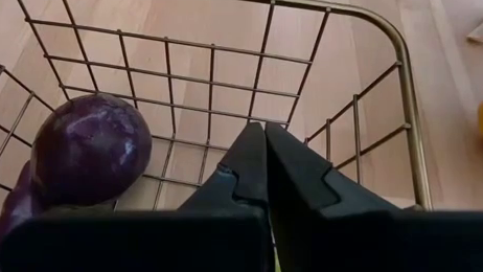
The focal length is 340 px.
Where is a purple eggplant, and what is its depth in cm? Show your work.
Position in the image: (92, 144)
Edge pixels: (32, 153), (151, 145)
Size in the image = √((151 − 32)² + (153 − 145)²) = 119 px
True size ≈ 6.5 cm
Distance from the camera = focal length × true size / size in the image = 340 × 6.5 / 119 = 18.6 cm
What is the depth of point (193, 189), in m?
0.225
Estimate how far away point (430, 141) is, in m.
0.251
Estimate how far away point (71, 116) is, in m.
0.191
